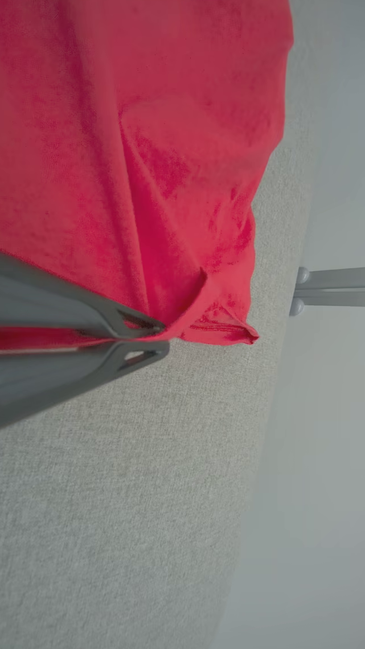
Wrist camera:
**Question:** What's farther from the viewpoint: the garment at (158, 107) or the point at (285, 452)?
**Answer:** In terms of distance to the camera, between the garment at (158, 107) and the point at (285, 452) the larger belongs to the point at (285, 452).

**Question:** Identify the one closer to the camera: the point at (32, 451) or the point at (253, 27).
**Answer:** Measured from the camera, the closer of the point at (32, 451) and the point at (253, 27) is the point at (32, 451).

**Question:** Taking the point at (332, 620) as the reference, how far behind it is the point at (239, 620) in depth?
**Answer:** Along the optical axis, the point at (239, 620) is offset behind the point at (332, 620) by 10.1 cm.

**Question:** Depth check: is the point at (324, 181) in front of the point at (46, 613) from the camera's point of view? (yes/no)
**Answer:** No

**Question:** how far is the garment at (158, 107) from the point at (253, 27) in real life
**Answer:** Measured point to point, the point at (253, 27) and the garment at (158, 107) are 8.3 cm apart.

